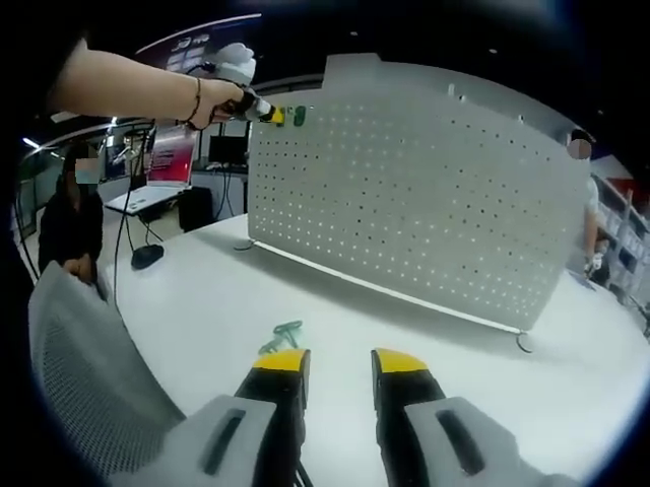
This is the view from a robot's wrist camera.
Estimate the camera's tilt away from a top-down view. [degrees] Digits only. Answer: 67
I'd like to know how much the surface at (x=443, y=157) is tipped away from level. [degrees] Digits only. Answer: 90
